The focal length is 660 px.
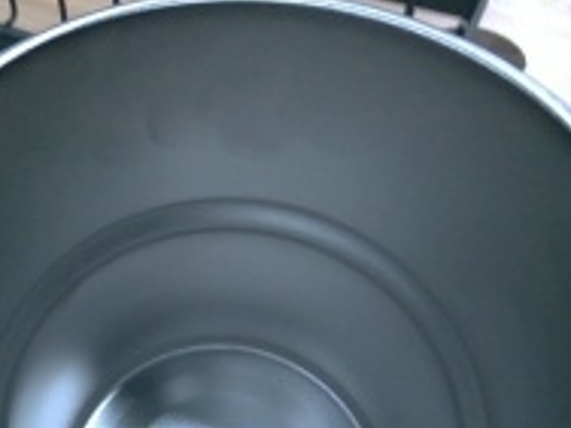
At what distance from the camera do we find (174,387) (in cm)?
11.6

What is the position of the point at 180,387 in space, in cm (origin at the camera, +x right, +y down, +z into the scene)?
(-1.9, 3.1, 11.7)

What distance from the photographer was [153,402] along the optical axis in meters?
0.11

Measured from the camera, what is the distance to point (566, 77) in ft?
1.18

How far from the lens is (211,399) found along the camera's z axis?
11.7 cm

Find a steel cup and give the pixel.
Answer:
[262, 320]

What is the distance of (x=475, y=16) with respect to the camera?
0.678ft

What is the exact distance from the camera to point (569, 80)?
359 millimetres

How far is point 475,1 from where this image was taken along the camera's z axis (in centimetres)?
20.8

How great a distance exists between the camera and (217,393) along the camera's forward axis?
4.61 inches
